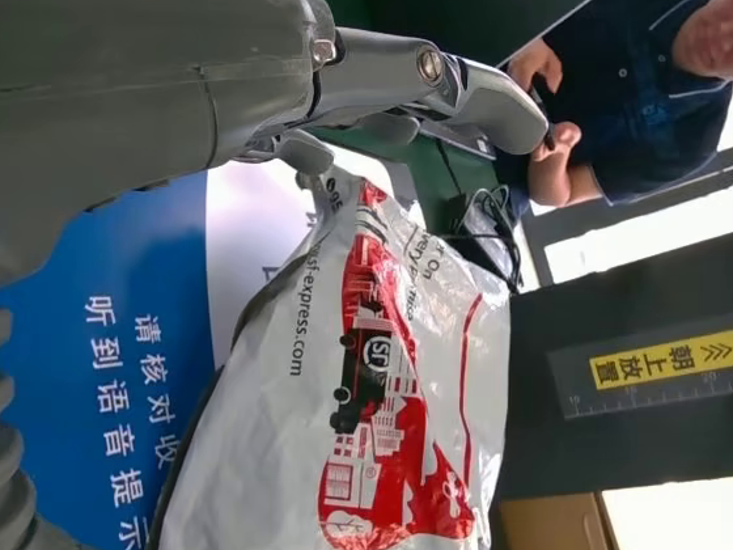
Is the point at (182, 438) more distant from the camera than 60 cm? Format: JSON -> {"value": false}
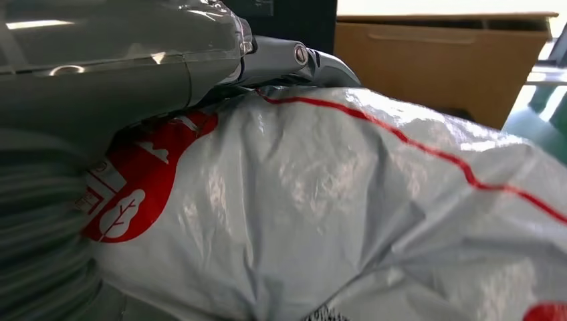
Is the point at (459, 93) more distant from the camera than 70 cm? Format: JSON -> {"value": false}
